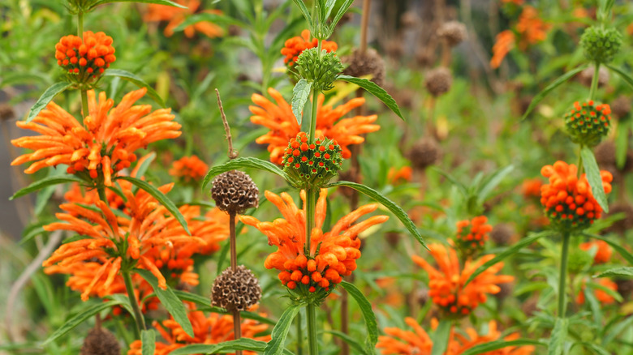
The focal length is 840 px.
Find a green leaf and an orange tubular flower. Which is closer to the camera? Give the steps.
Green leaf: pixel (385, 203), depth ~ 48.3 cm
Orange tubular flower: pixel (94, 135), depth ~ 57.0 cm
Comparison: 48.3 < 57.0
Closer: green leaf
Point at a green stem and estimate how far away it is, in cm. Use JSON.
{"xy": [563, 274], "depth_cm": 63.0}
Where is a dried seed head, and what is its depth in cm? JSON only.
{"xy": [236, 289], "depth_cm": 55.6}
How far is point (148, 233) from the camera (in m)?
0.595
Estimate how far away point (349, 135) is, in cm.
59.9
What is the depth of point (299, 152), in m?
0.496
